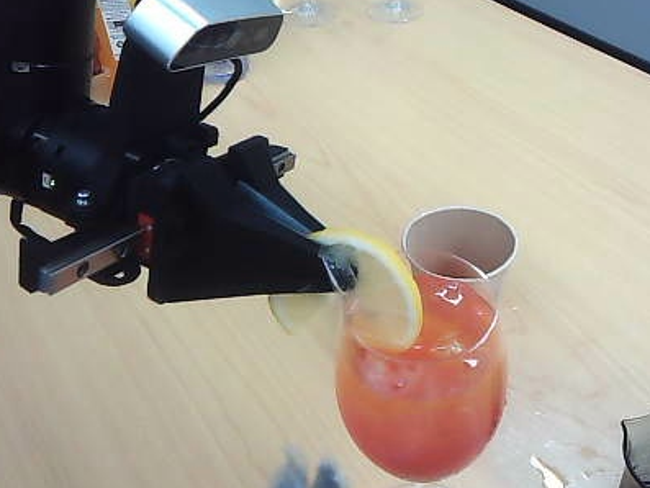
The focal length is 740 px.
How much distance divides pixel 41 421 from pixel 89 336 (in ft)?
0.243

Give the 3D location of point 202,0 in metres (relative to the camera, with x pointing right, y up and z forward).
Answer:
(-0.046, 0.092, 0.279)

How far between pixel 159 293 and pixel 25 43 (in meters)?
0.122

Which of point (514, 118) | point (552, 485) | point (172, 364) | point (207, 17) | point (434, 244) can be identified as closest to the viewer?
point (207, 17)

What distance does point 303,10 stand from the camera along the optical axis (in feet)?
3.246

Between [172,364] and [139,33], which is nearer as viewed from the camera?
[139,33]

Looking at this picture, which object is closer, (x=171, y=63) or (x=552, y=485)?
(x=171, y=63)

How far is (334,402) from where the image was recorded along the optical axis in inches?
20.36

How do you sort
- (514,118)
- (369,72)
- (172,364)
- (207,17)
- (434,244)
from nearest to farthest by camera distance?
(207,17), (434,244), (172,364), (514,118), (369,72)

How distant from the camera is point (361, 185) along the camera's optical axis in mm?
694

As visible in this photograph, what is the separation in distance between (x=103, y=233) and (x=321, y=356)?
0.895ft

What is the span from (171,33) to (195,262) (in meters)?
0.094

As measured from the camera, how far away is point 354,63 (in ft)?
2.867

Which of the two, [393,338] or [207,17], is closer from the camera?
[207,17]

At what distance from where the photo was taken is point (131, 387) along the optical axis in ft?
1.782

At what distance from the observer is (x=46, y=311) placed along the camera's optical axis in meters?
0.607

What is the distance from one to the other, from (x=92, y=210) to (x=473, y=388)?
171 millimetres

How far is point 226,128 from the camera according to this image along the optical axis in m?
0.787

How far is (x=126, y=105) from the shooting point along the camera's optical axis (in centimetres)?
31.4

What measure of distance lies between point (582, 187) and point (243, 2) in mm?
461

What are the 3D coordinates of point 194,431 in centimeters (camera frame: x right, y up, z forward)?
(-8.6, -12.3, 51.1)

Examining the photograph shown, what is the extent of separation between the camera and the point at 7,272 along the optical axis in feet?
2.116

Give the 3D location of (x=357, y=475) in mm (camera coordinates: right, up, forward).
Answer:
(21, -144, 476)
